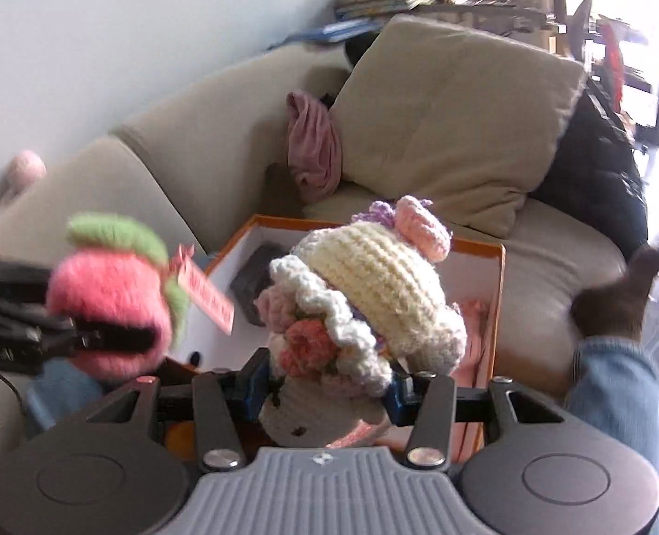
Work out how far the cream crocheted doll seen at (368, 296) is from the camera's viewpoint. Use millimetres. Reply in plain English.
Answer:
Looks like 108 mm.
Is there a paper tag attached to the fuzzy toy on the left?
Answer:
Yes, a pink tag.
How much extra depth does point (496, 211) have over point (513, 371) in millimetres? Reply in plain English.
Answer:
Estimated 119 mm.
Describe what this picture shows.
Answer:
A black gripper holds a crocheted toy with a ruffled bonnet above an open box by a sofa, while another gripper at the left holds a fuzzy pink and green toy and a person's jeans-clad leg shows on the right.
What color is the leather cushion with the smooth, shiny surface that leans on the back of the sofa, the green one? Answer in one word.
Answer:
Beige
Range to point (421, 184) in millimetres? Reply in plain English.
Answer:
526 mm or so.
